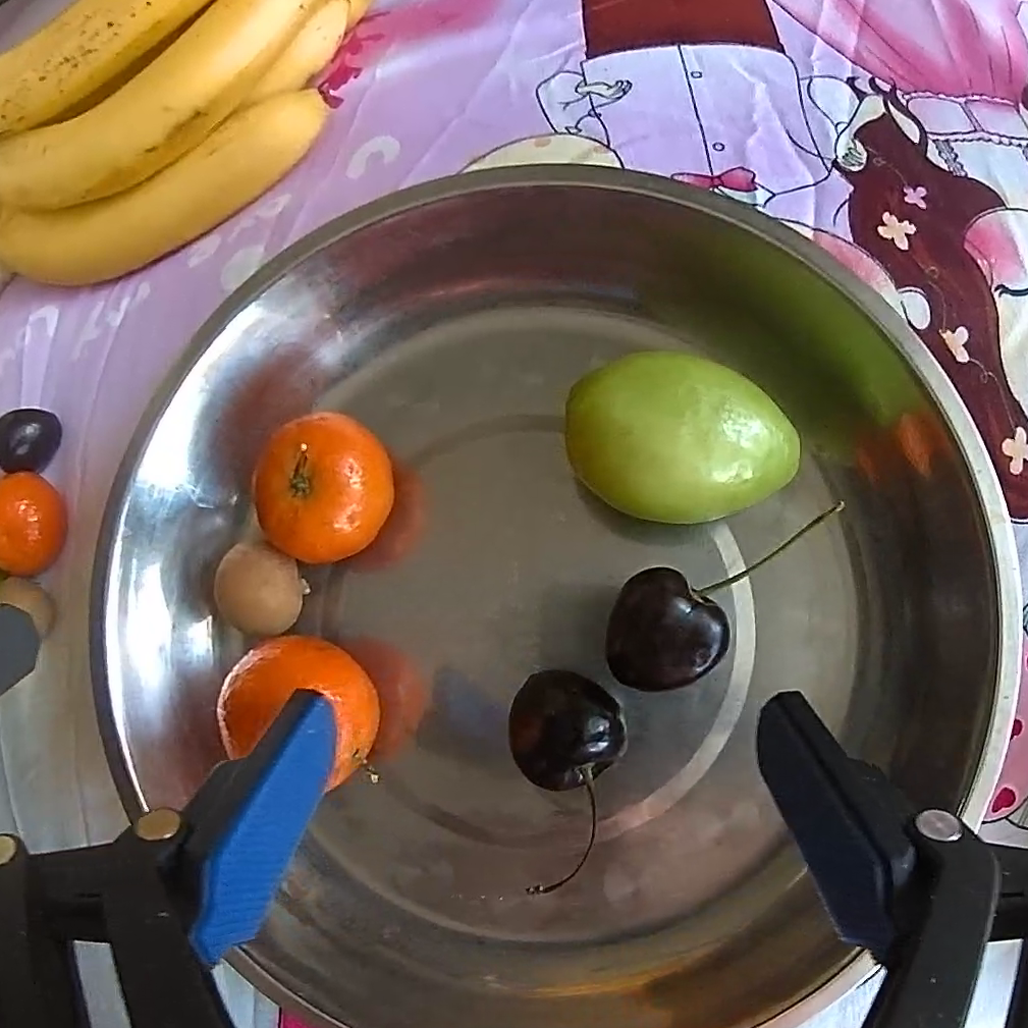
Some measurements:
Q: If this photo were flipped left-to-right, on which side would the dark cherry at <29, 434> appear, right or left?
A: right
Q: Going sideways from the left border of the picture to the dark cherry at <29, 434>, would the path cross the green fruit at <673, 438>'s horizontal position?
A: no
